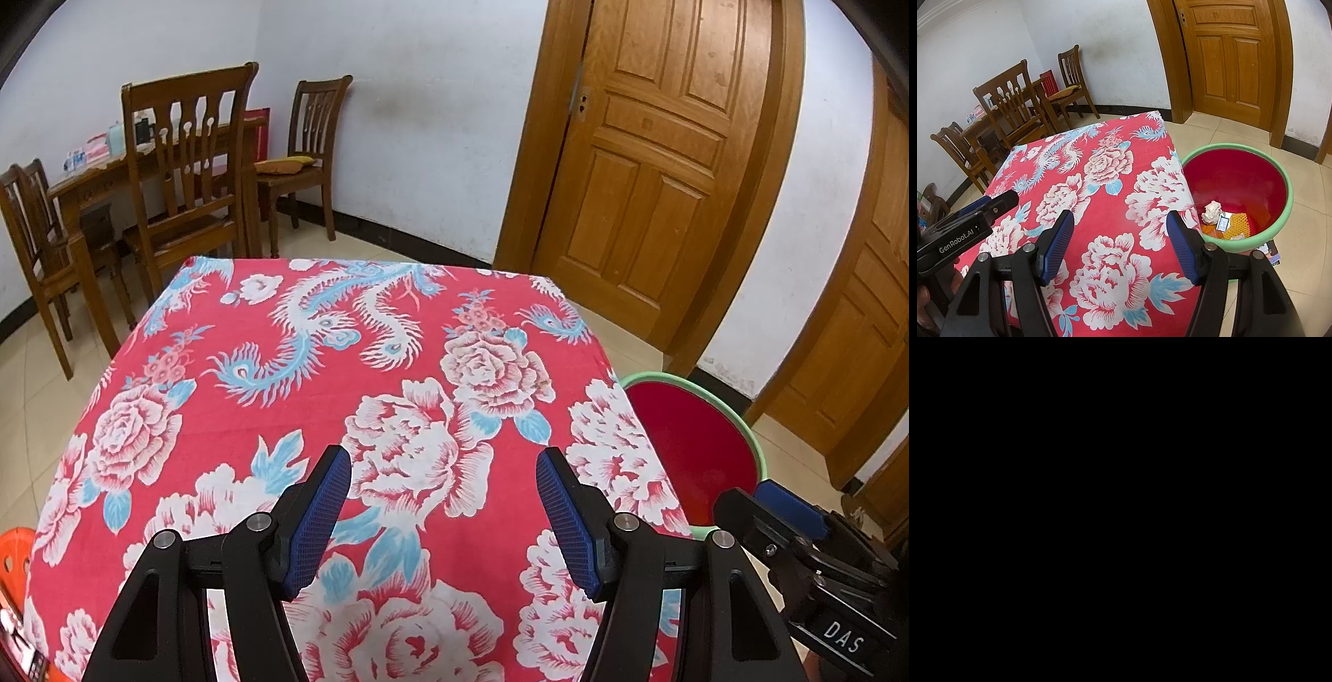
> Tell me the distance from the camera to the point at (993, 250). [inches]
9.8
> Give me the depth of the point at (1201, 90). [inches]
52.8
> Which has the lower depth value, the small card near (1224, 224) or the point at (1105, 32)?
small card near (1224, 224)
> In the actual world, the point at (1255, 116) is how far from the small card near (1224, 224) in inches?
47.8
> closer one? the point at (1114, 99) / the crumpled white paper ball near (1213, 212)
crumpled white paper ball near (1213, 212)
